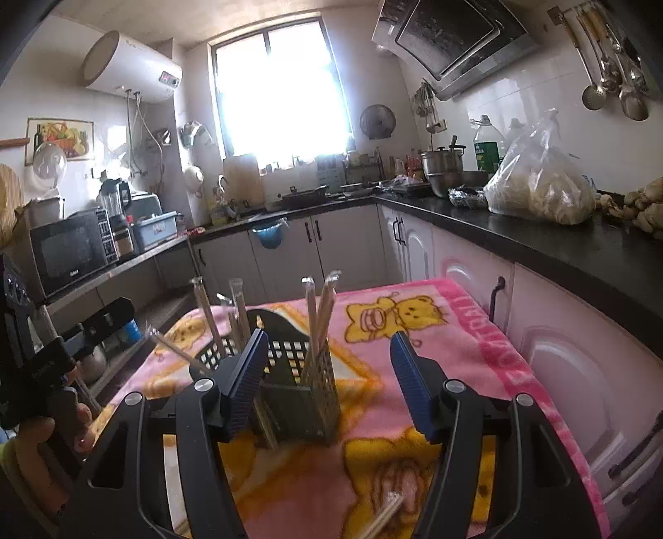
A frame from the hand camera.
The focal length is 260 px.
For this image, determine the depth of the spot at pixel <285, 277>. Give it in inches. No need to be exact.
65

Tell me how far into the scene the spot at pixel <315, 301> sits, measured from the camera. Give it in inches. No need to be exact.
10

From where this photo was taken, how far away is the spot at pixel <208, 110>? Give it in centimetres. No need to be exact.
174

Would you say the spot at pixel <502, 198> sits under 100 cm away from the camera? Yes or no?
yes

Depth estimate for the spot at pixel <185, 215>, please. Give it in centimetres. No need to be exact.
173

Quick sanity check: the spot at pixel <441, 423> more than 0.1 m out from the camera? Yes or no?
no

